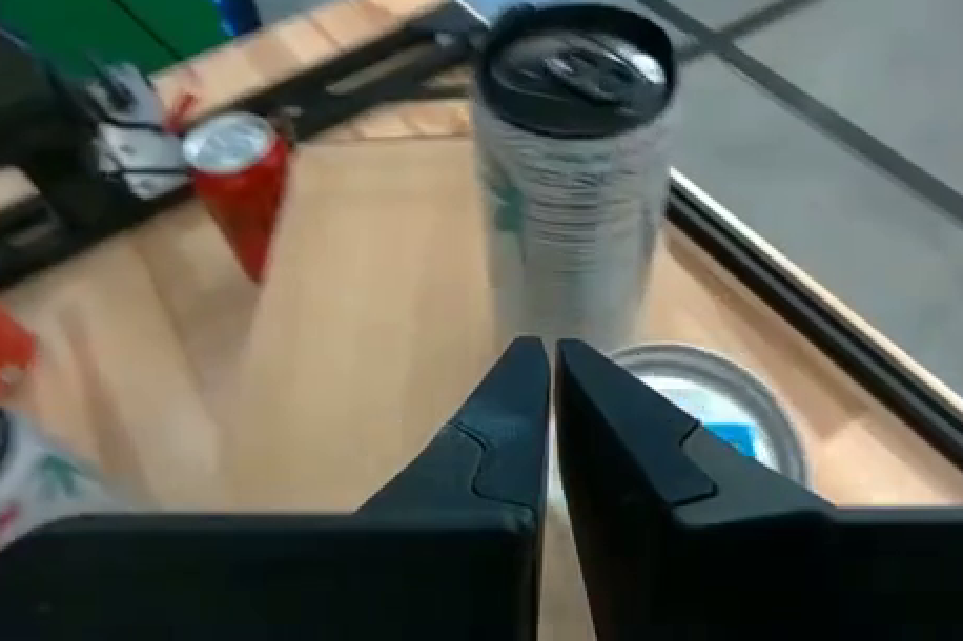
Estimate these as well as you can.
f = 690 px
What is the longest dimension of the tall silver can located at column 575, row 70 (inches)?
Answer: 4 inches
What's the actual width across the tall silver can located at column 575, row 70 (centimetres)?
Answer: 5 centimetres
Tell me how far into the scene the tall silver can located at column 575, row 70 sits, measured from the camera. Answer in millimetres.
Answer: 174 millimetres
